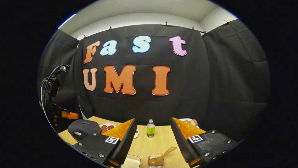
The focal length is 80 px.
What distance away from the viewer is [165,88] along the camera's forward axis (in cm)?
72.3

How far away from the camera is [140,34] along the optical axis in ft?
2.45

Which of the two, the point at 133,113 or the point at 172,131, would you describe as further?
the point at 133,113

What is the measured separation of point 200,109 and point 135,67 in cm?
86.1

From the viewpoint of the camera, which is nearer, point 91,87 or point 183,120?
point 183,120

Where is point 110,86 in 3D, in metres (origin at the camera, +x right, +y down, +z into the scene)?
(-0.405, 0.023, 0.752)

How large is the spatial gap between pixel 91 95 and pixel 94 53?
1.943 ft

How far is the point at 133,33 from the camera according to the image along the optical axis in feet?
2.46

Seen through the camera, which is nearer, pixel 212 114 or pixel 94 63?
pixel 212 114

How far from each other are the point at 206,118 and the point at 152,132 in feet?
2.10

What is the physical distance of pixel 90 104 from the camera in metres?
0.78

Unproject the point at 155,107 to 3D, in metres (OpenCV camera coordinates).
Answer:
(0.066, 0.262, 0.727)

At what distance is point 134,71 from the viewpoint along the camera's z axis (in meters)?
0.73

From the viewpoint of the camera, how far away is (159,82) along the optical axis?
2.382 feet

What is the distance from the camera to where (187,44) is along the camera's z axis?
2.389ft

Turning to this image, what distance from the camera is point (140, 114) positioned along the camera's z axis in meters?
0.74

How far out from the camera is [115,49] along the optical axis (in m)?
0.75

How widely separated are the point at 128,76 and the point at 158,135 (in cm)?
65.5

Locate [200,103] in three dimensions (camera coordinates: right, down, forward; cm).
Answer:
(55.6, 24.7, 69.5)

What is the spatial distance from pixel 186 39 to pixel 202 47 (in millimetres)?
248

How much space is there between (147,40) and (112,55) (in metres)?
0.42
